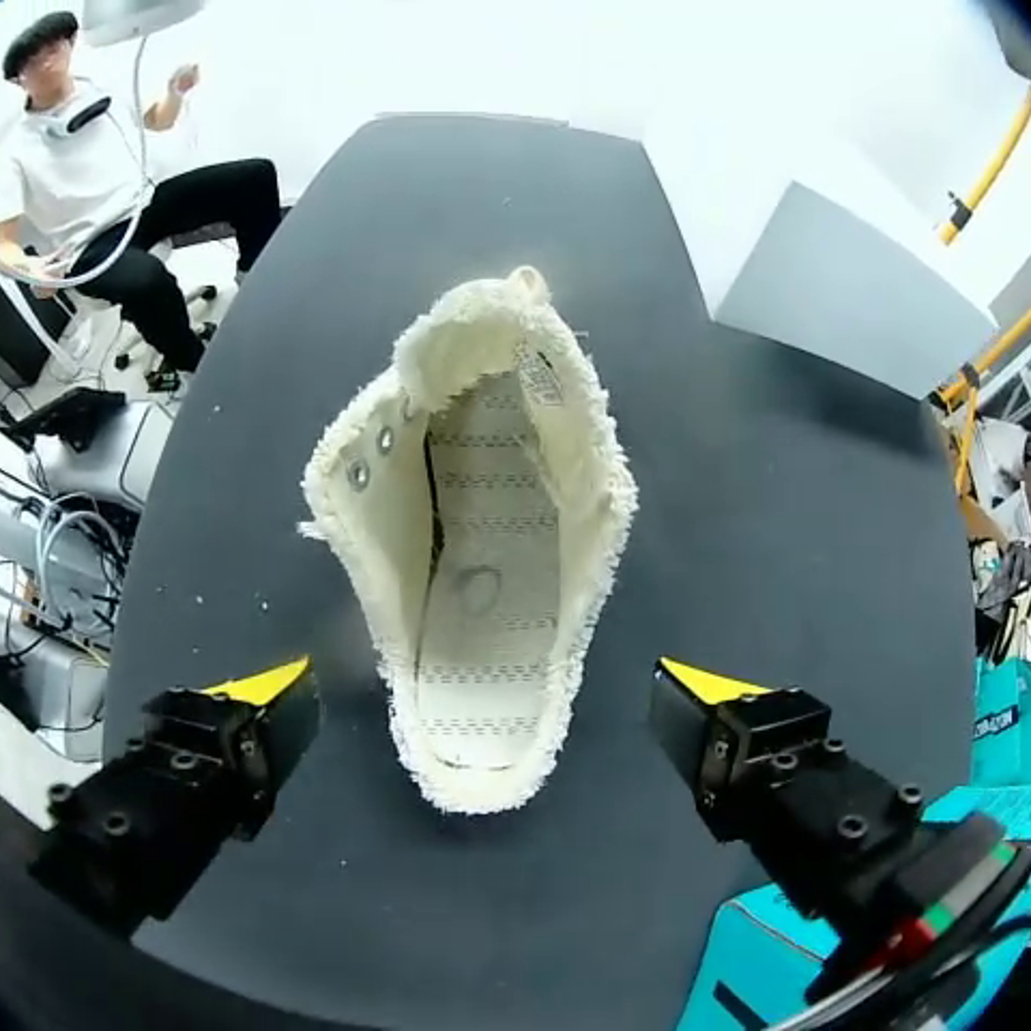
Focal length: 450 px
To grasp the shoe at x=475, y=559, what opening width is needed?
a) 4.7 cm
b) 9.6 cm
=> b
